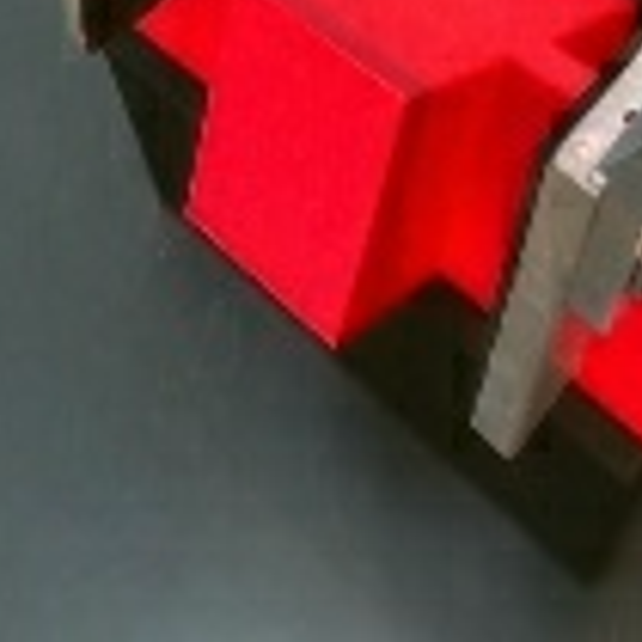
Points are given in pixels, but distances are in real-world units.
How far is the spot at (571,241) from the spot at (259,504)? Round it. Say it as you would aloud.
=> eleven centimetres
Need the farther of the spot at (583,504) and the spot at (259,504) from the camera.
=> the spot at (259,504)
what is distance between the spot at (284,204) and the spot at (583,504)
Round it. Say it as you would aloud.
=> seven centimetres
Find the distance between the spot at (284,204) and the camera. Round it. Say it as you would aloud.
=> fourteen centimetres
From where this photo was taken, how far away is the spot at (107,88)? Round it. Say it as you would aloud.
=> twenty-five centimetres
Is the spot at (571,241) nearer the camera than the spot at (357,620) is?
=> yes
